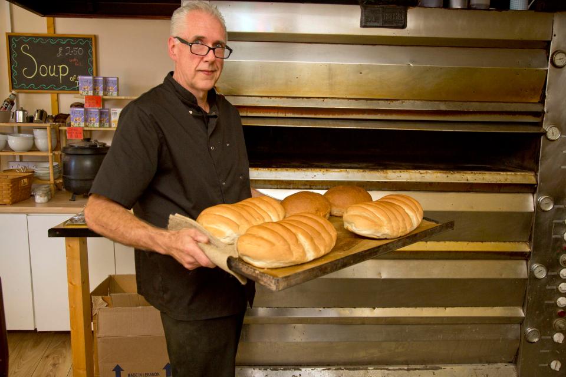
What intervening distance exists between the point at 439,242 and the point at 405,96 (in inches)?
30.3

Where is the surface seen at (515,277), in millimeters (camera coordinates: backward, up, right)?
(-2186, -467, 1213)

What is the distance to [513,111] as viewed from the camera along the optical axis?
6.97 feet

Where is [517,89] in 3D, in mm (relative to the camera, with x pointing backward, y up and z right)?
(-2113, 499, 1188)

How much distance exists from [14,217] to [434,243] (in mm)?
2809

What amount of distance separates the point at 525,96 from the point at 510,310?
112 centimetres

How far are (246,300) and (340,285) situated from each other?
2.15 ft

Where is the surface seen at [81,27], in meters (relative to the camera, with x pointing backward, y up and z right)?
(-3.81, 1.47, -1.84)

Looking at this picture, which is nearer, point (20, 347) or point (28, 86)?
point (20, 347)

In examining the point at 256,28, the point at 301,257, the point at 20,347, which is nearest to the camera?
the point at 301,257

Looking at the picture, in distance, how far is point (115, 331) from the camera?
2344 millimetres

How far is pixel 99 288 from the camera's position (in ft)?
8.76

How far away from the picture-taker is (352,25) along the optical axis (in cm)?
200

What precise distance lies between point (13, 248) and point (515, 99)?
11.0ft

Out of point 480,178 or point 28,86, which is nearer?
point 480,178

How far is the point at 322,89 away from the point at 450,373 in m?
1.65

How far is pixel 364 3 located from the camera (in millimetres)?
1982

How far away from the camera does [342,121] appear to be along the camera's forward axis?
6.93 ft

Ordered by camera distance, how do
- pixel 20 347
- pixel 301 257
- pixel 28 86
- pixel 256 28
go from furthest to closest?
pixel 28 86, pixel 20 347, pixel 256 28, pixel 301 257

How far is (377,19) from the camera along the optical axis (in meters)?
2.00

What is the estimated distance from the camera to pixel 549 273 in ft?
7.11

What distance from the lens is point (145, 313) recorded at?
92.7 inches
